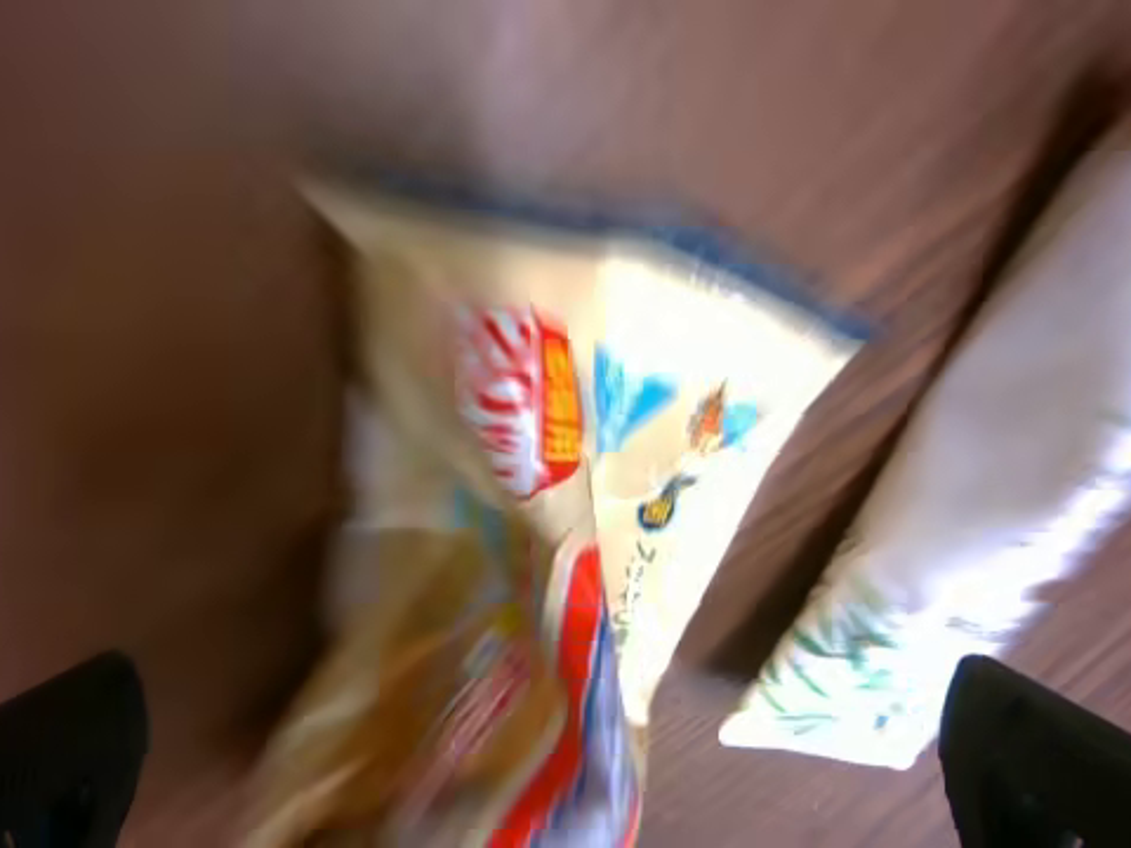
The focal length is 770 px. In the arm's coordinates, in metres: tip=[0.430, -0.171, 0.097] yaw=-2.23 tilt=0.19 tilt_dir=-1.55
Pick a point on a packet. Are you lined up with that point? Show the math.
Packet: pixel (554, 474)
Spot straight below the gripper: (483, 495)
Offset right in the image ≈ 0.014 m
Offset up in the image ≈ 0.005 m
Image right, in the arm's axes = (cos(yaw), sin(yaw)) = (cos(-2.23), sin(-2.23)) = (-0.612, -0.790)
Image up, in the arm's axes = (-sin(yaw), cos(yaw)) = (0.790, -0.612)
Move = offset right · image right + offset up · image up = 0.014 · (-0.612, -0.790) + 0.005 · (0.790, -0.612) = (-0.005, -0.014) m
Target = tip + move = (0.430, -0.171) + (-0.005, -0.014) = (0.425, -0.185) m
Distance to move = √((-0.005)² + (-0.014)²) = 0.015 m
Lined up (within 0.02 m)? 0.015 < 0.02, so yes
